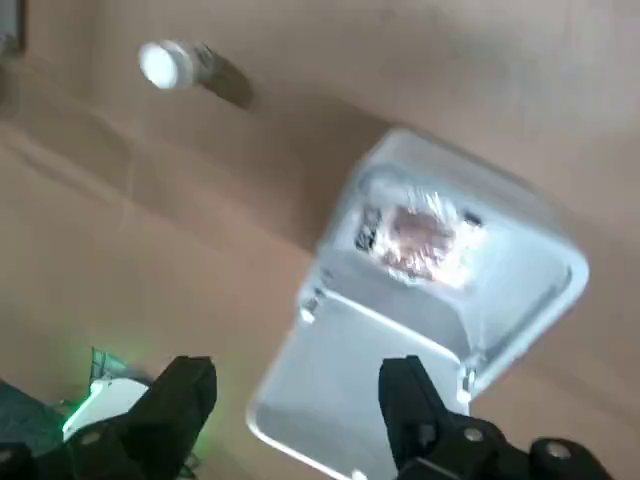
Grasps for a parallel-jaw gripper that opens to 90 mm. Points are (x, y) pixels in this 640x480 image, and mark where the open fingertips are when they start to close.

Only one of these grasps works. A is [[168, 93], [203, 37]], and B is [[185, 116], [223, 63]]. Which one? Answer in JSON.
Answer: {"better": "A", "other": "slips"}

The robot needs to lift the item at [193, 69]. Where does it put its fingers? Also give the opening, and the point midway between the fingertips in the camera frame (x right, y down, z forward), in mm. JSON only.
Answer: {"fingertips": [[175, 28], [191, 98]], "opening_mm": 54, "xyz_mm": [-116, -150, 320]}

